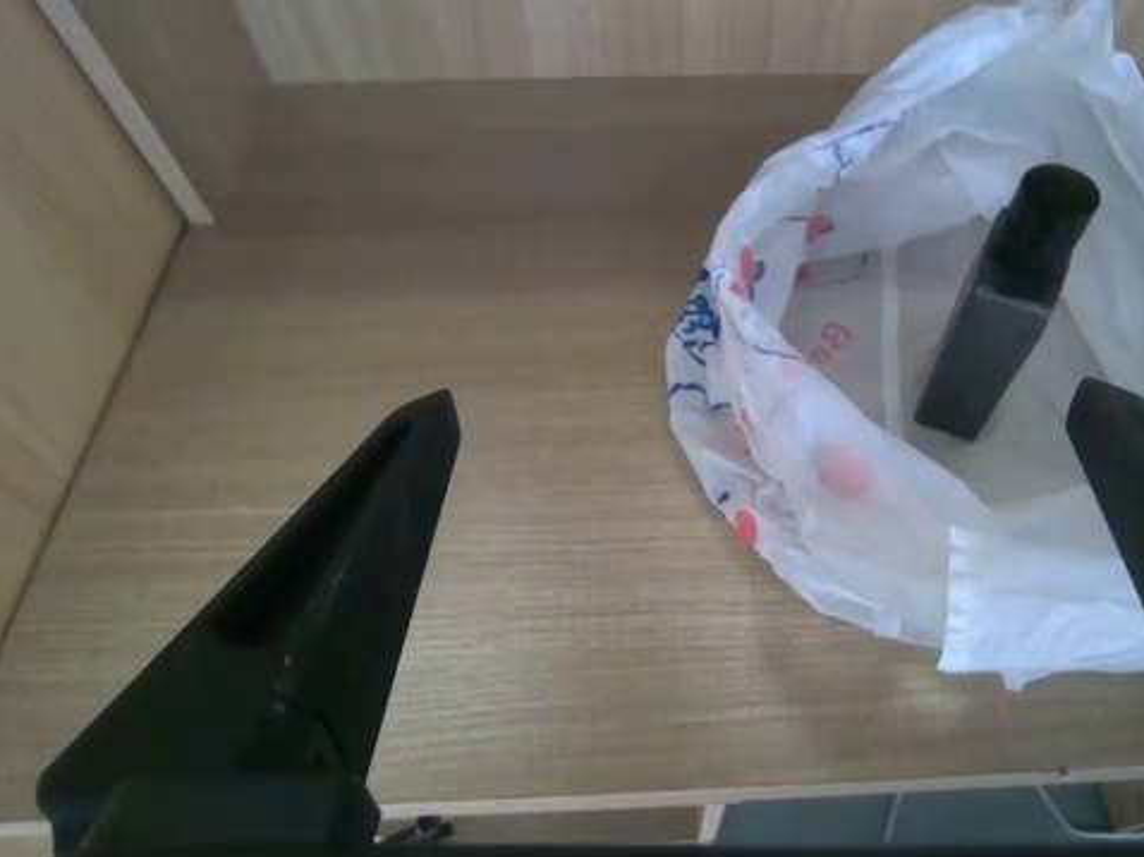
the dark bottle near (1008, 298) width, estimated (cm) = 3.3
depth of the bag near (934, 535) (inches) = 10.0
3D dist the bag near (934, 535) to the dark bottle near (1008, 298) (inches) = 4.1
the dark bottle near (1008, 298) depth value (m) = 0.299
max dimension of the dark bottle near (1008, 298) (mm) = 126
